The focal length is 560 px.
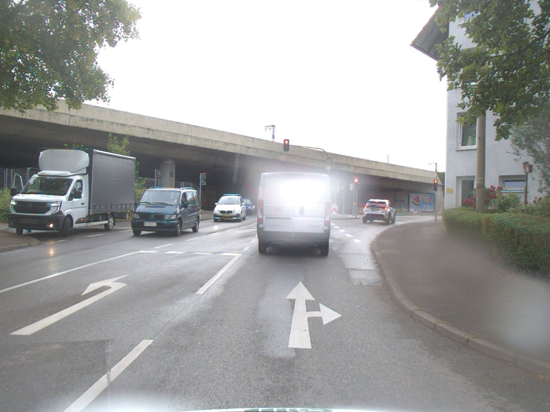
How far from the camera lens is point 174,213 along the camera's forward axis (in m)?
21.7

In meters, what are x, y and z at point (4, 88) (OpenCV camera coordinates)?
(-9.79, -4.07, 19.79)

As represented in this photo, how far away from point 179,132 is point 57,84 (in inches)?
1038

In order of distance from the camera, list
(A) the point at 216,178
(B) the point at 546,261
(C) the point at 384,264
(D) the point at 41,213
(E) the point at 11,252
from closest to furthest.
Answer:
(B) the point at 546,261 < (C) the point at 384,264 < (E) the point at 11,252 < (D) the point at 41,213 < (A) the point at 216,178

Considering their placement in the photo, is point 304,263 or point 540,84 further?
point 304,263

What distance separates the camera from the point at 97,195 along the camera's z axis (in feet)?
73.4

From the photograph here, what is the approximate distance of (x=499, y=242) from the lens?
12572 mm

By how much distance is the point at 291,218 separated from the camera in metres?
15.0

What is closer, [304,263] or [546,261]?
[546,261]

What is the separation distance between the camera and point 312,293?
31.6 ft

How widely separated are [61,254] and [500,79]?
458 inches

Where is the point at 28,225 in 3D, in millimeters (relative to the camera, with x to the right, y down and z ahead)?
(-8809, 674, 19553)

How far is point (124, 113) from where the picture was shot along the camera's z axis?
44054mm

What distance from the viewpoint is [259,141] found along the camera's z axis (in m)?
55.4

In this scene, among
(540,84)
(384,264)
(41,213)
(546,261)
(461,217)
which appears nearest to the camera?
(546,261)

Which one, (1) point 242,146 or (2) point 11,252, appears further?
(1) point 242,146

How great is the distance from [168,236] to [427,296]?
46.6 ft

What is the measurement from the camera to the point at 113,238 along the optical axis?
2021 cm

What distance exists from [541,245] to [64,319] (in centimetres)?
817

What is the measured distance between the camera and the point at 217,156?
54.5 m

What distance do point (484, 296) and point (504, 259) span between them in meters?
4.09

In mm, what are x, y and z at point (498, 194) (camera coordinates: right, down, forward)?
(7891, -389, 19827)

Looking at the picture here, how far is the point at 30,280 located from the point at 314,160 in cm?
5238
